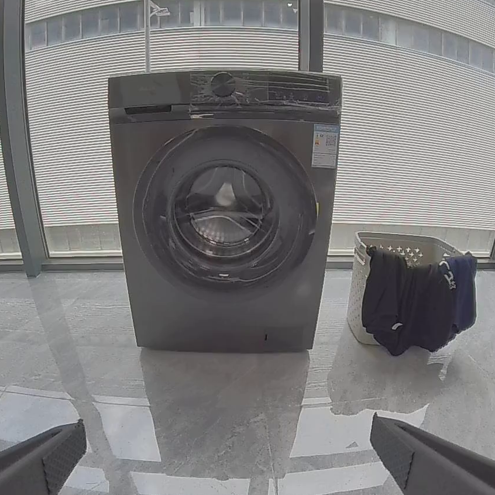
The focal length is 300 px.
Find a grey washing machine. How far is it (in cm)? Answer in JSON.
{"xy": [223, 160], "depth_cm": 74.0}
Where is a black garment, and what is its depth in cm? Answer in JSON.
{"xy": [406, 303], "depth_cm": 87.1}
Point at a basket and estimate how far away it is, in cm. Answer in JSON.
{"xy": [422, 250], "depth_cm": 107.1}
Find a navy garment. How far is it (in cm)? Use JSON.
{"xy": [461, 265], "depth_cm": 81.9}
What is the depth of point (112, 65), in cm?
125.9
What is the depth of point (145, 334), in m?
0.97
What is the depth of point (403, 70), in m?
1.25
